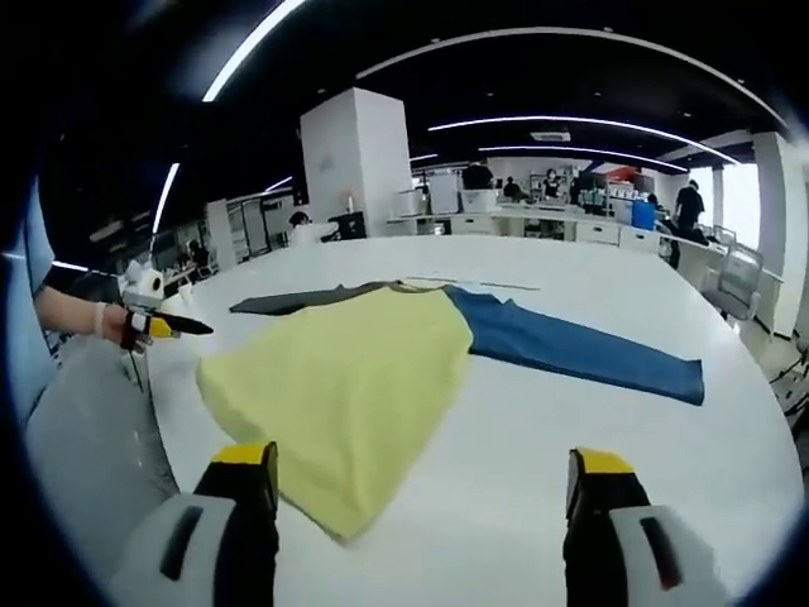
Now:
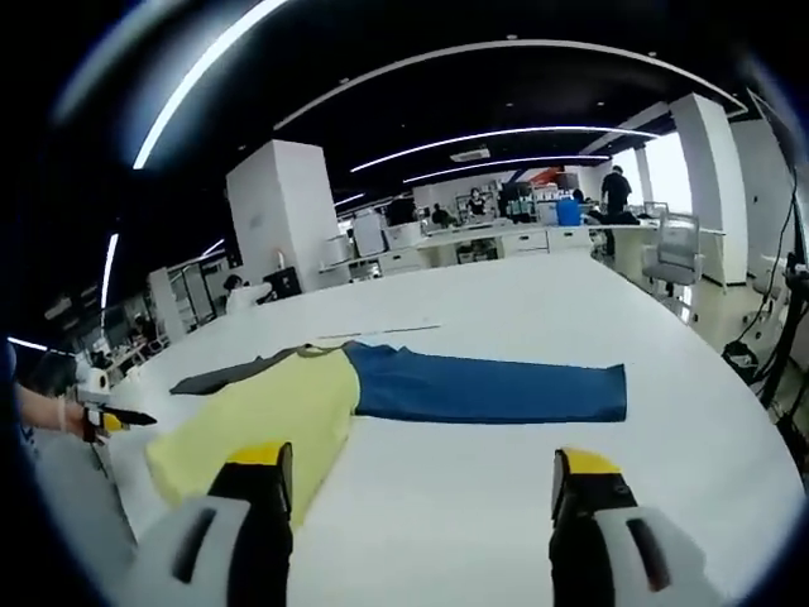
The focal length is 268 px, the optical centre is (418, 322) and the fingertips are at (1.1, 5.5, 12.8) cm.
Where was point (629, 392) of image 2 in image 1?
[705, 383]
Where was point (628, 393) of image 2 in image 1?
[705, 384]
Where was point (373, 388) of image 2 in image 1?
[485, 332]
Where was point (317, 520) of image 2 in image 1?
[427, 459]
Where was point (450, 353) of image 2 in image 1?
[554, 314]
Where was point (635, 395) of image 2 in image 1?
[709, 387]
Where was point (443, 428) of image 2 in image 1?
[557, 378]
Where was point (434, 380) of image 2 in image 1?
[543, 335]
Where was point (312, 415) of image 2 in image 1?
[417, 347]
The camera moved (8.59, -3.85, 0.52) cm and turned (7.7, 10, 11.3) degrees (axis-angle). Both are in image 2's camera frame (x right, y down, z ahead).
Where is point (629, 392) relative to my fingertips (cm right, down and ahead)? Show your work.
Match in image 1: (705, 383)
Lens distortion: too large to triangulate
Estimated depth ~ 20.7 cm
Right of the camera ~ 21.9 cm
Down from the camera ~ 7.2 cm
From the fingertips = (right, down, depth) - fingertips = (21.9, 7.2, 20.7) - (1.1, 5.5, 12.8) = (20.8, 1.7, 7.9) cm
Is that point where the fingertips would close? no
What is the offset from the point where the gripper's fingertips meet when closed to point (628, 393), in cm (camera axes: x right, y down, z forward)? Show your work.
Match in image 1: (705, 384)
Lens distortion: too large to triangulate
Estimated depth ~ 20.5 cm
Right of the camera ~ 21.6 cm
Down from the camera ~ 7.3 cm
From the fingertips = (right, down, depth) - fingertips = (21.6, 7.3, 20.5) - (1.1, 5.5, 12.8) = (20.5, 1.8, 7.7) cm
Is that point where the fingertips would close? no
